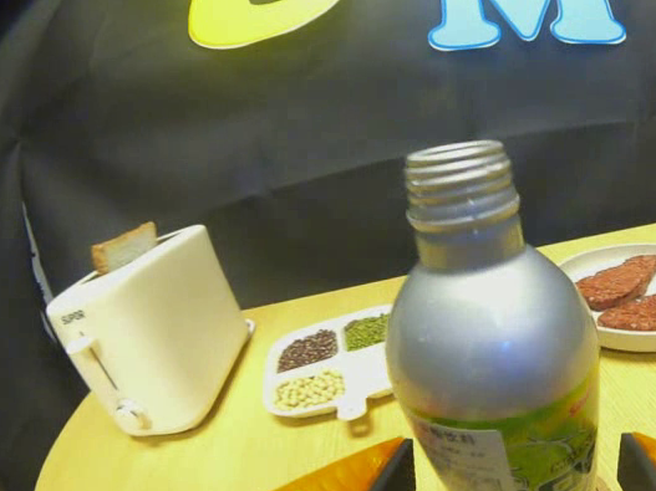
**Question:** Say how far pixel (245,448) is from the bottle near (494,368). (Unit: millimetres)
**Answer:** 277 millimetres.

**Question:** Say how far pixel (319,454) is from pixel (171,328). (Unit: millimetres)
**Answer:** 165 millimetres.

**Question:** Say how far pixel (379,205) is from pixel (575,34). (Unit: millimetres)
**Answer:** 439 millimetres.

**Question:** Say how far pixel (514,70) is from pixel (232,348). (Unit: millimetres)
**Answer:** 557 millimetres.

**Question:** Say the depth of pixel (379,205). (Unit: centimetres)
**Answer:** 57.9 centimetres.

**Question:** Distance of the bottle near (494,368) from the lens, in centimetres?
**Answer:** 8.2 centimetres.

